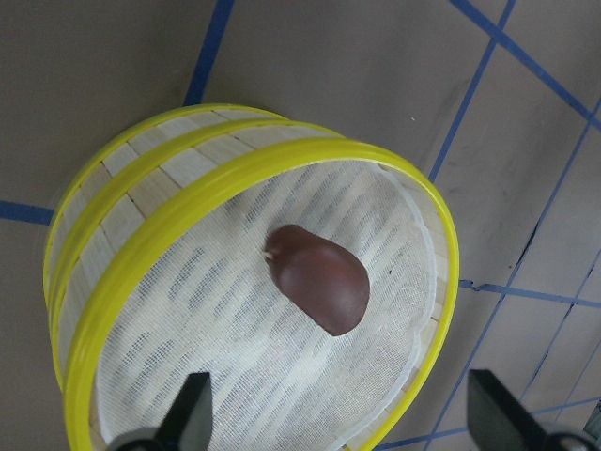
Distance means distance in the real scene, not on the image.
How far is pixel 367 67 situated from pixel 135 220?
0.217 meters

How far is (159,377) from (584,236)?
2.133 ft

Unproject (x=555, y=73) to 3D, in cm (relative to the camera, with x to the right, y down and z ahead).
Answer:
(24.9, -15.2, 44.2)

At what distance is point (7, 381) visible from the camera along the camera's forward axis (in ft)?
0.921

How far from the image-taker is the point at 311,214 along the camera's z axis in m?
0.231

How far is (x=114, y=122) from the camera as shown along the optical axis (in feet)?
0.815

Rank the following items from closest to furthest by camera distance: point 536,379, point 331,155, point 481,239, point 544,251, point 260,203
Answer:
point 331,155, point 260,203, point 481,239, point 544,251, point 536,379

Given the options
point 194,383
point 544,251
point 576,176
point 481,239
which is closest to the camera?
point 194,383

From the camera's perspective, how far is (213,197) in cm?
16.4

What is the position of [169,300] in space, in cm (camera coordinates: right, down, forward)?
(-6.5, 3.5, 20.6)

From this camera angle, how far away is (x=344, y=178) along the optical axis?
22.9cm

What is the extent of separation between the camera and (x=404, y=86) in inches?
13.64

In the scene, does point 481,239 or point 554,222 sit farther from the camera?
point 554,222

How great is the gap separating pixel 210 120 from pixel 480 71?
0.261 metres

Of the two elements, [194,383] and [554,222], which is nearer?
[194,383]

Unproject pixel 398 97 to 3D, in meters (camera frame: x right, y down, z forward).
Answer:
(0.072, -0.101, 0.348)

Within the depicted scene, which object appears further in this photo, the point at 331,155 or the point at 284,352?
the point at 284,352

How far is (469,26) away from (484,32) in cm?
2.0

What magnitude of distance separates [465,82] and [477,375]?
0.308 meters

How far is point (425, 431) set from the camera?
65.6cm

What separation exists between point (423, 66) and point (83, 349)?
1.006ft

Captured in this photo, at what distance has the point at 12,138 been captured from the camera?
0.743 ft

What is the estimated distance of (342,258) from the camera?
22.7cm
